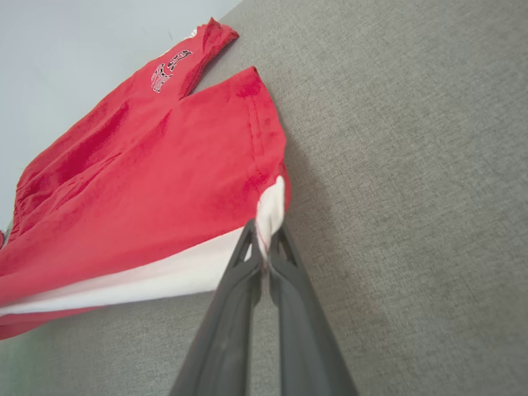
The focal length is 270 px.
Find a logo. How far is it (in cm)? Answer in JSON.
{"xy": [167, 69], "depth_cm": 28.3}
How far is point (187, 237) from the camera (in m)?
0.166
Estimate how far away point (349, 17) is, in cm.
18.8
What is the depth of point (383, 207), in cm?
12.0
